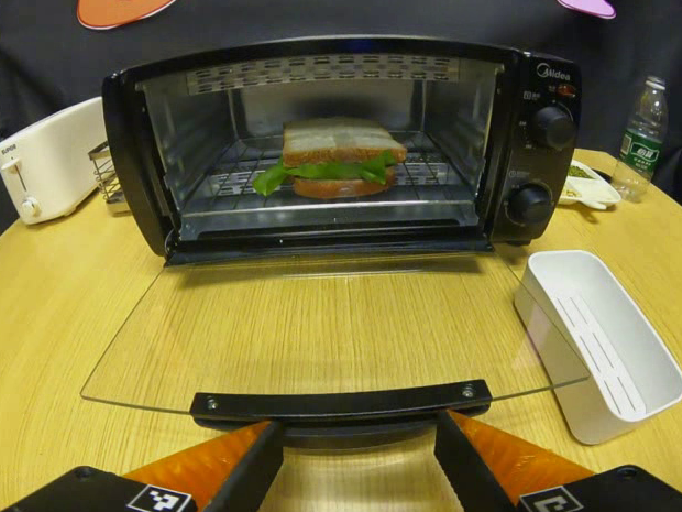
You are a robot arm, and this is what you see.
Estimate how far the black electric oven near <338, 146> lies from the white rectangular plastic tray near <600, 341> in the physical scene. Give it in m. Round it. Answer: 0.25
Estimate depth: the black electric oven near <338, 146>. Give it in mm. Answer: 255
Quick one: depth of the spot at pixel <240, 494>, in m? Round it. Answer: 0.08
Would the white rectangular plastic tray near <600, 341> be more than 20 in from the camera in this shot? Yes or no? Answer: no
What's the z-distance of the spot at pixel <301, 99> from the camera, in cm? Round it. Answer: 38
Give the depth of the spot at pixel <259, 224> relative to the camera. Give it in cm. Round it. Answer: 27
